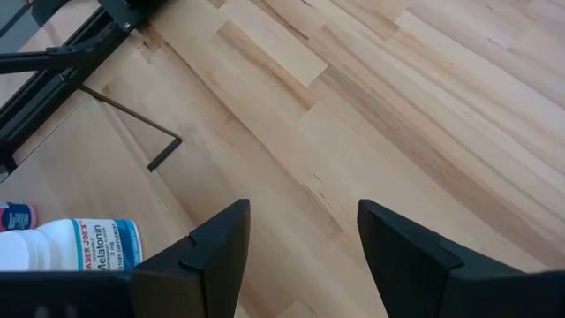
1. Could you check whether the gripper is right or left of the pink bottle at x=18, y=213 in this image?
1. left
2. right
2.
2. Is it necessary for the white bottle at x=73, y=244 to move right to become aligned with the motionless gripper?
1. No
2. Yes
2.
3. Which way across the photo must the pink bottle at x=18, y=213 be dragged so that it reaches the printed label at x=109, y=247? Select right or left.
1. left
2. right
2.
